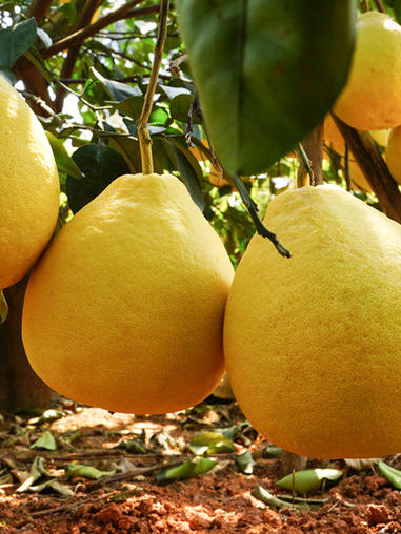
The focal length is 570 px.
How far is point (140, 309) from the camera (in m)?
0.607
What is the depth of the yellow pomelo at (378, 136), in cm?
172.9
